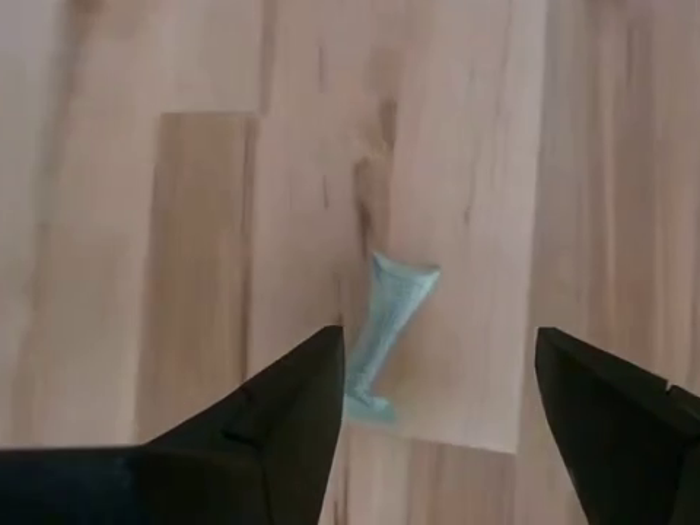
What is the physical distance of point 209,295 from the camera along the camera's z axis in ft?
0.557

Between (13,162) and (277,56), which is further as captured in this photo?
(13,162)

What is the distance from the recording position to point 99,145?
0.619ft

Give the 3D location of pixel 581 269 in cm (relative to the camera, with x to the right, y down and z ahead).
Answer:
(6.7, 0.2, 13.1)

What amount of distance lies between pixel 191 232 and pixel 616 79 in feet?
0.480

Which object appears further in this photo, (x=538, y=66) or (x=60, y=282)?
(x=60, y=282)

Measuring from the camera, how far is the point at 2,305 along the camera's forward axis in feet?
0.652

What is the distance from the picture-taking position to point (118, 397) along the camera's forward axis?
17.9 cm

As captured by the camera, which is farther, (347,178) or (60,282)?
(60,282)

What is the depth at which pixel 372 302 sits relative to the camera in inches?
5.88

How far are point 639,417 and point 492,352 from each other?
0.075 m

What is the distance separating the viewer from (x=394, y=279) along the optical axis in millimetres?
148

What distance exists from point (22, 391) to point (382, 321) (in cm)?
14.5

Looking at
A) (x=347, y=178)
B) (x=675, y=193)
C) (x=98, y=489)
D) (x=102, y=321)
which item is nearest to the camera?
(x=98, y=489)

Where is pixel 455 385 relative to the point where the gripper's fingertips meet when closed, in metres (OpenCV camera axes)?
(0.009, 0.018, 0.034)

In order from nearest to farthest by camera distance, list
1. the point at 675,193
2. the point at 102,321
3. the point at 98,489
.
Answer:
the point at 98,489
the point at 675,193
the point at 102,321

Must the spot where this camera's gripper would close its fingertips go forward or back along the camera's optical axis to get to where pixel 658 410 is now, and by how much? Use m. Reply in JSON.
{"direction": "back", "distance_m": 0.045}

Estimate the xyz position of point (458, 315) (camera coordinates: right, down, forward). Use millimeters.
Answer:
(33, 16, 142)

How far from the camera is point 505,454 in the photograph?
0.443 ft

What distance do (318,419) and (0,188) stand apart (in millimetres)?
186

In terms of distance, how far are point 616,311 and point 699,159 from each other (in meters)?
0.049

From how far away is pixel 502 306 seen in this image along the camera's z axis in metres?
0.138

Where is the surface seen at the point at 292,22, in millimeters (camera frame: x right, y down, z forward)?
(-19, -83, 166)

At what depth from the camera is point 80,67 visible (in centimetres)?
19.4

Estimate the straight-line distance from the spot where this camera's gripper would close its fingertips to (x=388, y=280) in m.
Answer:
0.045

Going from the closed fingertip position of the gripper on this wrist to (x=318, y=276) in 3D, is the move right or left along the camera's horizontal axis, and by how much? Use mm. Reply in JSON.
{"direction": "left", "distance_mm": 33}

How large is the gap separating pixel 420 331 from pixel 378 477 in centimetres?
4.7
